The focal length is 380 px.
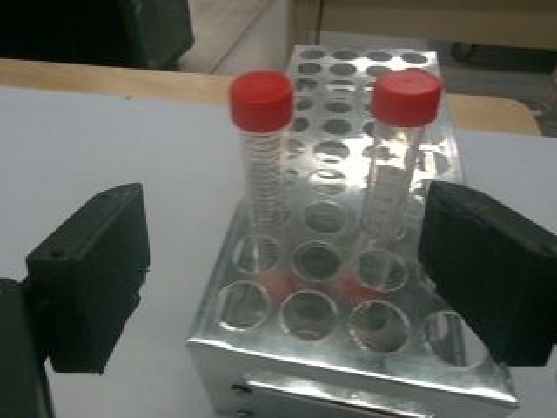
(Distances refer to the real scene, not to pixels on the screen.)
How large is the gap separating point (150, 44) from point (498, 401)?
1.748 meters

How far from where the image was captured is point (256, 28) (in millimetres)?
2314

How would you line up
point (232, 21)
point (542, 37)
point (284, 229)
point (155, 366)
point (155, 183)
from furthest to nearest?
point (232, 21)
point (542, 37)
point (155, 183)
point (155, 366)
point (284, 229)

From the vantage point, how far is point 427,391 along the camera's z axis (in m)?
0.116

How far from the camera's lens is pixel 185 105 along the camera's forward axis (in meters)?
0.369

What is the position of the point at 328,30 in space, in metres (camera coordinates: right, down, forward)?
(0.176, -0.640, 1.365)

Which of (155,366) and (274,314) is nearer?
(274,314)

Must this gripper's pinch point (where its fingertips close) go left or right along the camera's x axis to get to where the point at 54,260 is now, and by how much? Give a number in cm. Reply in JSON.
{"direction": "left", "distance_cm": 4.1}

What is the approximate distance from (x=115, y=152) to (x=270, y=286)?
0.236 meters

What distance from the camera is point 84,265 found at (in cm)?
6.6

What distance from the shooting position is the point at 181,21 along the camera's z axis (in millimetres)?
1794

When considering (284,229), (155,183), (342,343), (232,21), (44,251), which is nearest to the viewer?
(44,251)

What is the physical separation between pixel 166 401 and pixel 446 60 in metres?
2.184

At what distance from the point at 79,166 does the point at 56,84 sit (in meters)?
0.214

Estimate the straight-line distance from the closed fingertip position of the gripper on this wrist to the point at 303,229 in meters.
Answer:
0.046

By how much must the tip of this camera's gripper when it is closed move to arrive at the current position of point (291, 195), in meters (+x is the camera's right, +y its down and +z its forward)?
(0.003, -0.012, 0.062)

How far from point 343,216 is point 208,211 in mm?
130

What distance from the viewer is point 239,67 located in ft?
6.380

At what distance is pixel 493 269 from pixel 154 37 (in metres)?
1.772

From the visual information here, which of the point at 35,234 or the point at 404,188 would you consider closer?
the point at 404,188

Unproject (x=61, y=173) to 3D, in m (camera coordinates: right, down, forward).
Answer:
(-0.176, -0.029, 0.297)

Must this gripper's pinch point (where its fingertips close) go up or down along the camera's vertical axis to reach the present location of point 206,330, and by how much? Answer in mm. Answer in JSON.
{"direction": "down", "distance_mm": 34}

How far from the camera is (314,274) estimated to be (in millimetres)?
143

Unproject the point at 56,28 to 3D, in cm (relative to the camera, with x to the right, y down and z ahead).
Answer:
(-76.0, -61.8, 124.6)

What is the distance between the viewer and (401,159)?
0.132 m

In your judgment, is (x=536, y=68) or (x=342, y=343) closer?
(x=342, y=343)

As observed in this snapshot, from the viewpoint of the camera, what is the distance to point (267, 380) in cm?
13.4
